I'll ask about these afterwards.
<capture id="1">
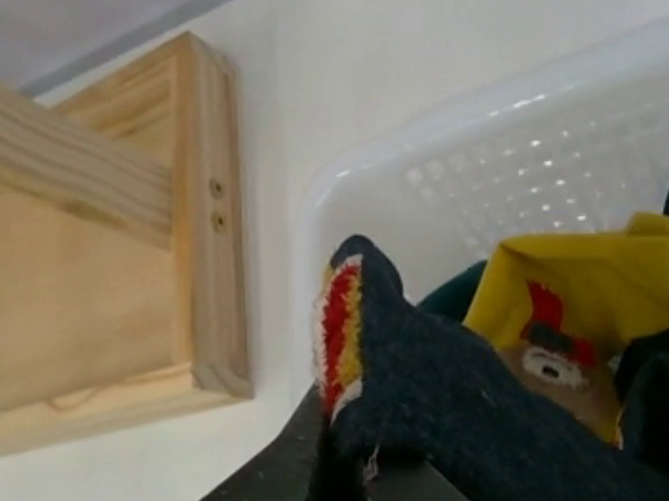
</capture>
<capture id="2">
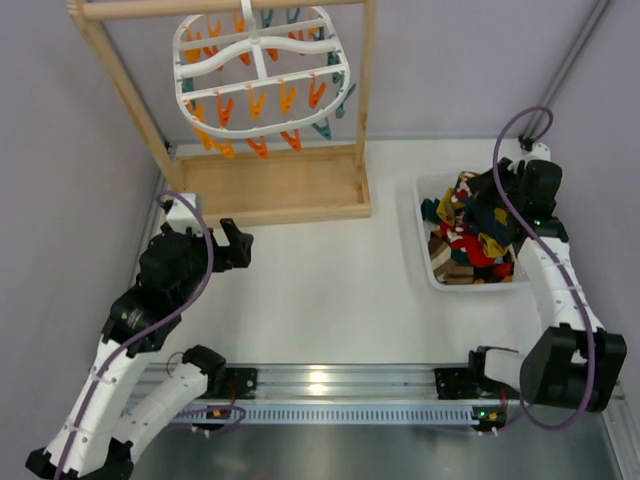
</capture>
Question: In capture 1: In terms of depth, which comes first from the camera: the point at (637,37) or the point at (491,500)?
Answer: point at (491,500)

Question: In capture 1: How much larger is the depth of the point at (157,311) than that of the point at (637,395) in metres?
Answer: 0.281

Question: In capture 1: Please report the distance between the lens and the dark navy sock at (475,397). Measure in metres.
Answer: 0.125

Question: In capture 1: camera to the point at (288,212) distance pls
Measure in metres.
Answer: 0.473

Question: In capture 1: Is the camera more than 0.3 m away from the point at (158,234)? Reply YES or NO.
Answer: YES.

